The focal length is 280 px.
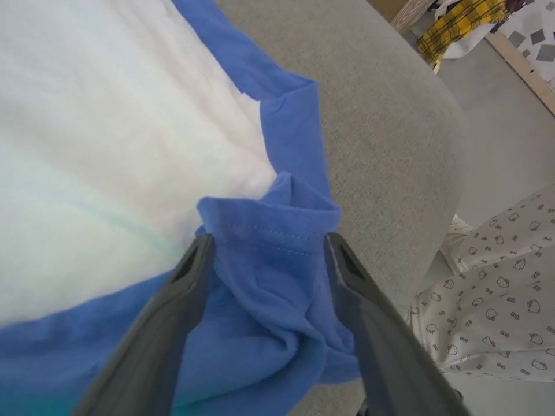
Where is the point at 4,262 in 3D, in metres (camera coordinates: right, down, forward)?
(-0.096, 0.019, 0.097)

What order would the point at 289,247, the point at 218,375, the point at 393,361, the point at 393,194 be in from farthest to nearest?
the point at 393,194 → the point at 289,247 → the point at 218,375 → the point at 393,361

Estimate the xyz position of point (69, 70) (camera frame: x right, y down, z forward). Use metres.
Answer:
(-0.097, -0.064, 0.133)

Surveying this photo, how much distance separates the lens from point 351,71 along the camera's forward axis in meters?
0.270

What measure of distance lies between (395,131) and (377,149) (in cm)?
4.2

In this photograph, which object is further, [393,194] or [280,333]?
[393,194]

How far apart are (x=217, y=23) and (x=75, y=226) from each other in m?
0.147

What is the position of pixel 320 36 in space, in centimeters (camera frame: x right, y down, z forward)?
(3.9, -15.7, 26.4)

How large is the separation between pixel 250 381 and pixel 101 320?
2.33 inches

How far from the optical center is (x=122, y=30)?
15.4 cm

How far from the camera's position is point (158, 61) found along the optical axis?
6.04 inches

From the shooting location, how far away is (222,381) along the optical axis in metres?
0.100

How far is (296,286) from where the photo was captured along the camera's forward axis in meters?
0.125

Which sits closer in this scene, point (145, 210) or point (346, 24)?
point (145, 210)

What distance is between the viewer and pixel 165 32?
0.531 ft

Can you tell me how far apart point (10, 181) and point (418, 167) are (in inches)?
11.22

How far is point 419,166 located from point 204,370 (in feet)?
0.833

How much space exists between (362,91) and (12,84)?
248 millimetres

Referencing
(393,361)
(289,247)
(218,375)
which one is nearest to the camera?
(393,361)

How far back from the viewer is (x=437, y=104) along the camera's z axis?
1.112 ft

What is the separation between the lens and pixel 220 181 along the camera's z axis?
0.472 feet

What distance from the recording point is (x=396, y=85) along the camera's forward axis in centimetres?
30.8

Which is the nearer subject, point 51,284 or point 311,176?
point 51,284
